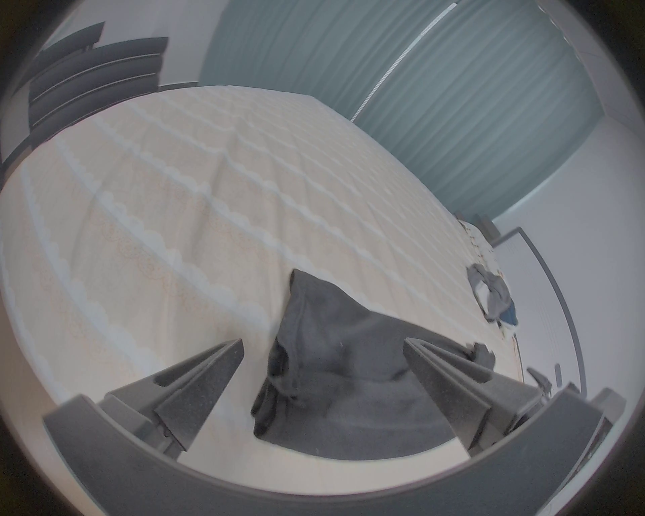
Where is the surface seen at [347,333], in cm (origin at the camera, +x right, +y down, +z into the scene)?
(2.6, 7.3, 16.1)

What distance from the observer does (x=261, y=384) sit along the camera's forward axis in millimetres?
111

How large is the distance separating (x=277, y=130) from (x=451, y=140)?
1.53 m

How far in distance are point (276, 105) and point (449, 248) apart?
2.643 feet

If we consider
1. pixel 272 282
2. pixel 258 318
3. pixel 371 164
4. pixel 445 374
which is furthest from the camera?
pixel 371 164

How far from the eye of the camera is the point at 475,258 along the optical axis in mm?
850

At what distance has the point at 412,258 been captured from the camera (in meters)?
0.34

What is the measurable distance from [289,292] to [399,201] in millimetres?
477

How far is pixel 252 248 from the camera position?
0.17 m

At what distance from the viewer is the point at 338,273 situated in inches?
8.38

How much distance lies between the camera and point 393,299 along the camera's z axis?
0.24 m

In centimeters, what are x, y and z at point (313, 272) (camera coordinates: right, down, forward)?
(-0.9, 1.5, 19.4)

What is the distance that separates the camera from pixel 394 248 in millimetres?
323

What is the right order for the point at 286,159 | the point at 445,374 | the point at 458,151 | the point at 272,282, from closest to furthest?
1. the point at 445,374
2. the point at 272,282
3. the point at 286,159
4. the point at 458,151

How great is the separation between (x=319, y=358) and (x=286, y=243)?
12.4 cm

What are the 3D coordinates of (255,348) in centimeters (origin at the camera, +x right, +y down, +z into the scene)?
(-5.3, 7.2, 12.5)

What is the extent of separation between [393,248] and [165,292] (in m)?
0.34

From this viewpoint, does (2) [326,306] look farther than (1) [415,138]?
No

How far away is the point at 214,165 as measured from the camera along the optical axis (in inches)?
7.48

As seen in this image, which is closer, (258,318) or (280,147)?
(258,318)

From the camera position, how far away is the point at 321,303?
16.5cm

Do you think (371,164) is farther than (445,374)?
Yes

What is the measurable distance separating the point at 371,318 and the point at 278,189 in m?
0.21
